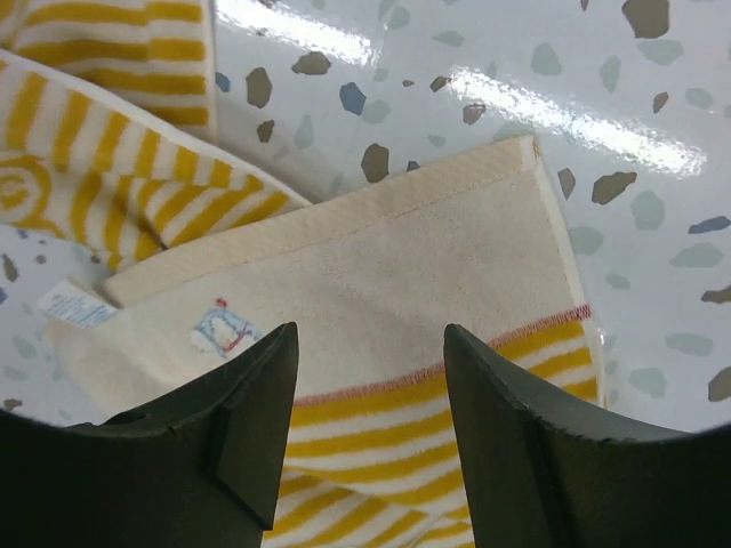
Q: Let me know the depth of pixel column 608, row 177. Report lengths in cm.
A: 20.4cm
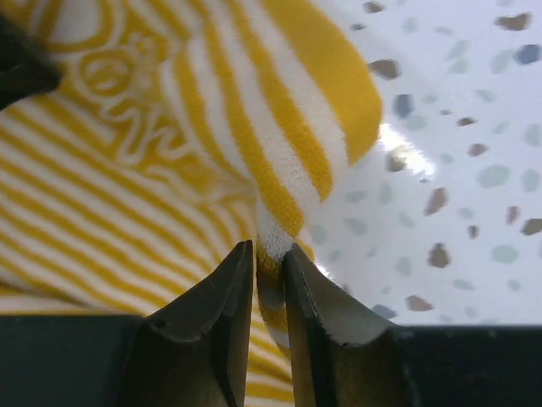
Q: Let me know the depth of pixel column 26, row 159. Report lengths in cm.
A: 24.3cm
